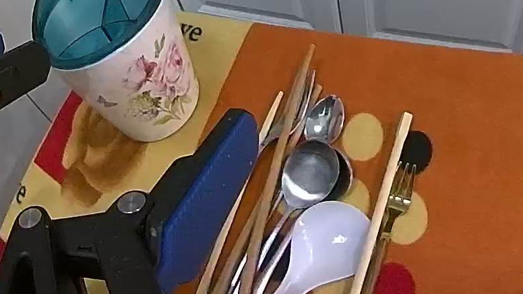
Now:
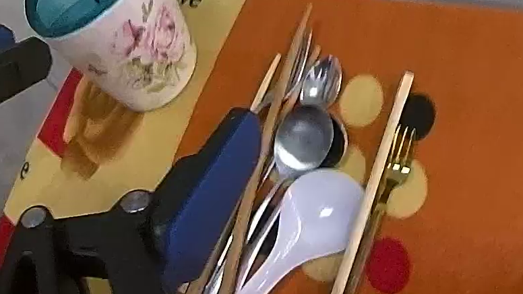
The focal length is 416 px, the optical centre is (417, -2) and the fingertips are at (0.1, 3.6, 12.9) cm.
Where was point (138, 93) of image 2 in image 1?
[144, 125]
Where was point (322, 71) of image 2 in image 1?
[326, 109]
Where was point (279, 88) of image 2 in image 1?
[284, 124]
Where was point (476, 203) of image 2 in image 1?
[473, 231]
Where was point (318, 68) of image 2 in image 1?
[321, 106]
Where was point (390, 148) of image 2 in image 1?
[393, 181]
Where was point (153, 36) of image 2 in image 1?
[163, 71]
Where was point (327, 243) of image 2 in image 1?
[337, 269]
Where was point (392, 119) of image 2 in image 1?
[394, 155]
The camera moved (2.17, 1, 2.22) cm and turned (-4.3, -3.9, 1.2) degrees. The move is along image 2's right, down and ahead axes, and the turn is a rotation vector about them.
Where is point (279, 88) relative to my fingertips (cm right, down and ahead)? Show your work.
Same point in image 1: (284, 124)
Lens distortion: large, but it has little effect on this depth
With the camera's turn undone = (284, 124) rotated by (4.3, 3.9, -1.2) degrees = (319, 91)
Disparity in x = 319 - 279 = 40 px
Pixels from centre = 319 - 417 = -98 px
Depth = (focal length · move right - pixels from centre · move ahead) / disparity = (416 · 2.17 - (-98) · 2.22) / 40 = (902.72 - (-217.56)) / 40 = 1120.28 / 40 = 28.0 cm
Right of the camera ≈ -9.8 cm
Down from the camera ≈ 6.4 cm
Offset = (right, down, depth) - fingertips = (-9.8, 6.4, 28.0) - (0.1, 3.6, 12.9) = (-9.9, 2.8, 15.1) cm
If I closed now, would that point be between the fingertips? no
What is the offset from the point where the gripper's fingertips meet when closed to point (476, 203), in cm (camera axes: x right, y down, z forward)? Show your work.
Same point in image 1: (473, 231)
Lens distortion: too large to triangulate
Depth by eye ≈ 23.3 cm
Right of the camera ≈ 3.7 cm
Down from the camera ≈ 12.7 cm
Offset = (right, down, depth) - fingertips = (3.7, 12.7, 23.3) - (0.1, 3.6, 12.9) = (3.6, 9.1, 10.4) cm
If I closed now, would that point be between the fingertips? no
